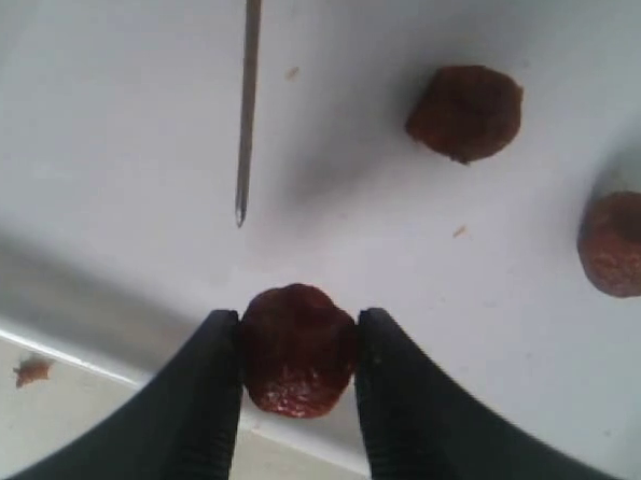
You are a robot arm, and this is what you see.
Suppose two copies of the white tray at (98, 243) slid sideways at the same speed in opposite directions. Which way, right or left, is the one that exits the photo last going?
Right

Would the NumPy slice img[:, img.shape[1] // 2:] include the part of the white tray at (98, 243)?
No

